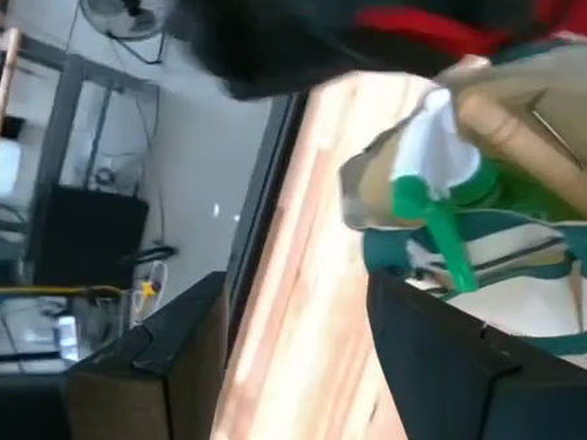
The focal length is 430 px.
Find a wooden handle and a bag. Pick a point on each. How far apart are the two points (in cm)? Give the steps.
Wooden handle: pixel (499, 126), depth ≈ 21.6 cm
Bag: pixel (578, 277), depth ≈ 18.7 cm
Gap across the image ≈ 7.6 cm
Depth gap = 21.6 - 18.7 = 2.9 cm
Straight-line distance = √(gap across the image² + depth gap²) = √(7.6² + 2.9²) = 8.1 cm
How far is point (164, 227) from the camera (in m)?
2.297
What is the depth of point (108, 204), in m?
2.316
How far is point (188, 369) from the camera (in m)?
0.071
